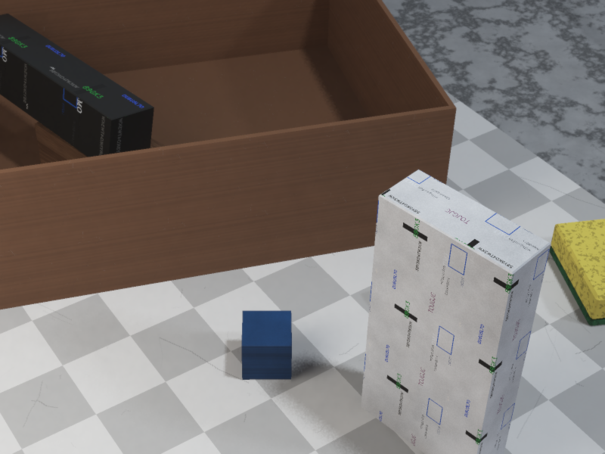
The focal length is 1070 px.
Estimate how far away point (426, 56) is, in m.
2.495
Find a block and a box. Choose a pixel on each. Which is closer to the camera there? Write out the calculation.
Block: at (266, 345), depth ≈ 70.8 cm
Box: at (448, 318), depth ≈ 60.2 cm
Comparison: 60.2 < 70.8
Closer to the camera: box
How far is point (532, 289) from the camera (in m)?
0.581
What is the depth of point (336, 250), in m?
0.829
